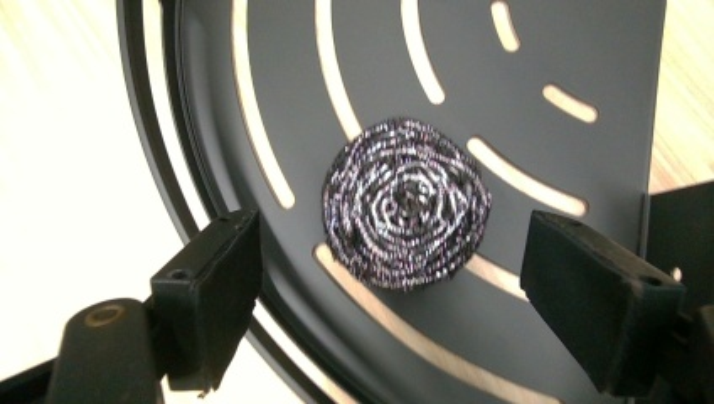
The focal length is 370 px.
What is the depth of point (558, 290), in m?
0.08
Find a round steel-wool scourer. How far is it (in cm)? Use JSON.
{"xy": [406, 204], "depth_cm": 11.8}
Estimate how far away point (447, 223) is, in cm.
11.7
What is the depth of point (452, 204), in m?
0.12
